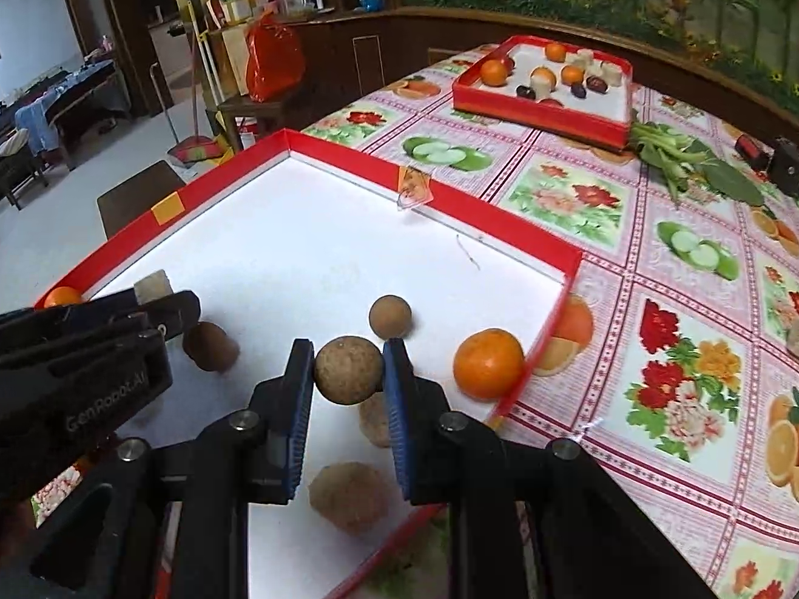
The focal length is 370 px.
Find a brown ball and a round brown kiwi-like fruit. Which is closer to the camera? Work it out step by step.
Brown ball: pixel (350, 362), depth ≈ 10.6 cm
Round brown kiwi-like fruit: pixel (391, 318), depth ≈ 17.5 cm
Comparison: 10.6 < 17.5
Closer: brown ball
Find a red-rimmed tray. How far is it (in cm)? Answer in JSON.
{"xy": [600, 121], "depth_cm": 27.9}
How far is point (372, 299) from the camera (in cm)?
20.9
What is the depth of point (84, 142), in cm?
306.8
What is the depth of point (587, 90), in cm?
38.5
